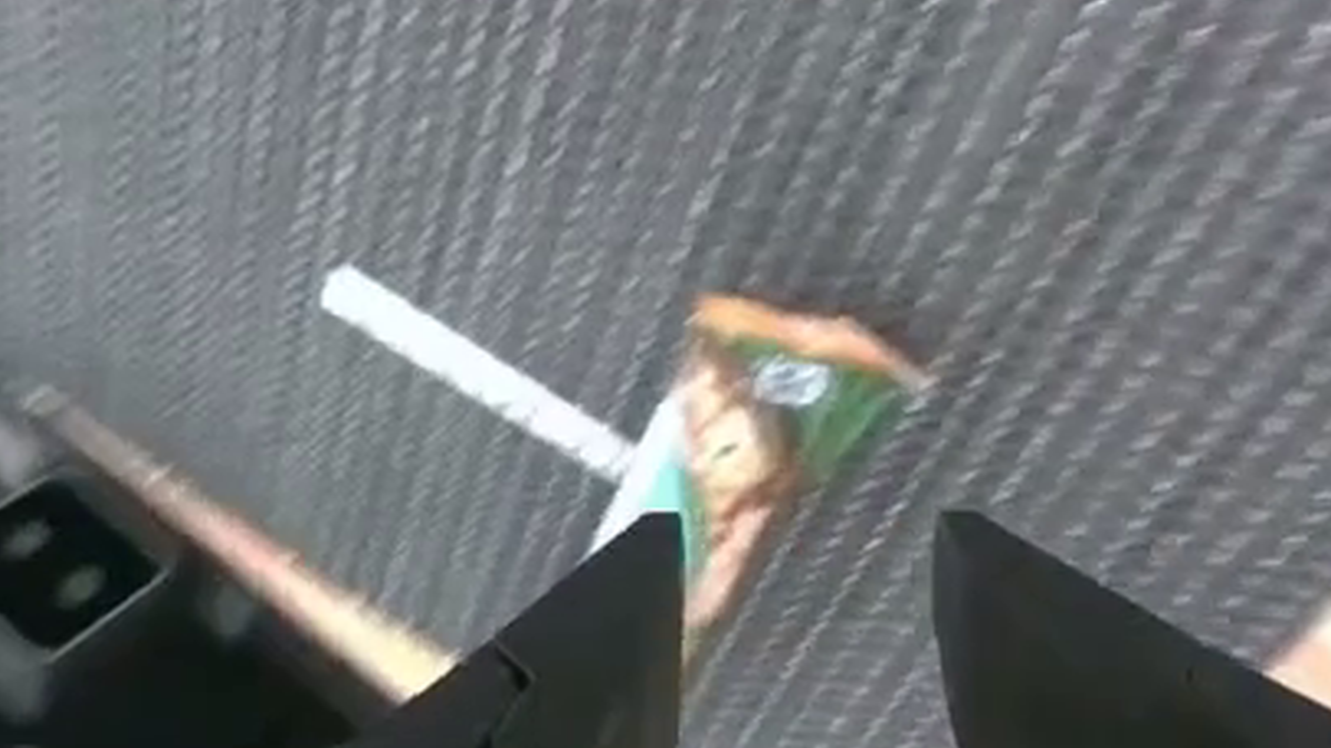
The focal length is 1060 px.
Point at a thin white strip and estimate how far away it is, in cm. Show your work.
Pixel: (476, 382)
Edge pixels: (324, 279), (624, 467)
Size in pixels = sqrt((624 - 324)^2 + (467 - 279)^2) = 354 px
Physical size: about 7.9 cm
Depth = focal length * physical size / size in pixels = 1060 * 7.9 / 354 = 23.7 cm
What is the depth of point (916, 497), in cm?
20.3
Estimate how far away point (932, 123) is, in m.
0.17
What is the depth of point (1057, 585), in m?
0.09
